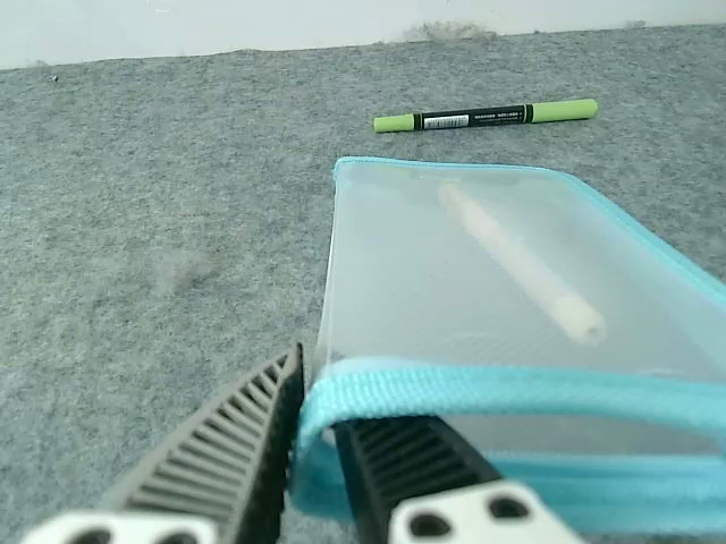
**Range to the grey counter seen at <149, 251>? Use millimetres. Just the number.**
270

**what depth is the green marker seen at <488, 113> at
Use millimetres. Just the number.**
324

**What is the distance between the camera and the spot at pixel <457, 54>? Use millimetres. Just the number.**
390

**quick q: the spot at pixel <133, 270> farther from cam than the spot at pixel <280, 383>? Reply YES or NO.**
YES

**Which is nearest the camera out of the spot at pixel <492, 76> and the spot at pixel <260, 171>?**
spot at pixel <260, 171>

**Next, the distance between the green marker seen at <488, 113> and the spot at pixel <457, 54>. Use millimetres. Just the number.**
93

